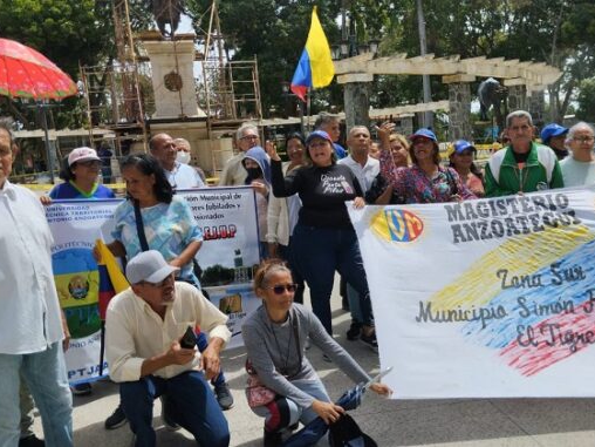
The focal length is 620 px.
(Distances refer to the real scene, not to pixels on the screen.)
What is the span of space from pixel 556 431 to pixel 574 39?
99.3 feet

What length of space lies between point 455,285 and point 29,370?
244cm

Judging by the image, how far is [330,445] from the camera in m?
3.13

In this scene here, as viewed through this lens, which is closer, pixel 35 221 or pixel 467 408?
pixel 35 221

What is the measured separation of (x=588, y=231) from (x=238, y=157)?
3.07 m

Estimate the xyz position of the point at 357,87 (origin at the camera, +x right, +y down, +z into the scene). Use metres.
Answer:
(1.50, -3.38, 15.38)

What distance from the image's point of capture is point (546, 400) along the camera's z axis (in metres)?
3.71

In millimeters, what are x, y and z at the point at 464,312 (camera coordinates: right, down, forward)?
(1031, 550, 3793)

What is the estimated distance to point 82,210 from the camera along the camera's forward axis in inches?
172

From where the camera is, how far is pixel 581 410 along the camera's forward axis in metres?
3.54

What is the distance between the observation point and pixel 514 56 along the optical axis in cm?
3277

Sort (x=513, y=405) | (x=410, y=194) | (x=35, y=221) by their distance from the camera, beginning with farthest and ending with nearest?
(x=410, y=194), (x=513, y=405), (x=35, y=221)

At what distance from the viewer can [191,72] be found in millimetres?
20358

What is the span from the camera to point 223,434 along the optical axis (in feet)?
10.5

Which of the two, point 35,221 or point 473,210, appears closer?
point 35,221

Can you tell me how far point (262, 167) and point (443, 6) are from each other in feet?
96.4

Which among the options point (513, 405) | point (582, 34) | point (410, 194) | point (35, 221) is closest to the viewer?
point (35, 221)

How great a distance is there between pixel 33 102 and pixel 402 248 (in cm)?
2168

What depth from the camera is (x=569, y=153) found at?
5610mm

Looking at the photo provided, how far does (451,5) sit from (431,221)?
3063 centimetres

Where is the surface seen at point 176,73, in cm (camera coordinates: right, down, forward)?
(-383, -475, 1988)

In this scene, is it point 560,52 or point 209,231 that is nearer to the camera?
point 209,231

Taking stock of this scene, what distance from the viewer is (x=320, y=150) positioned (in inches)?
179
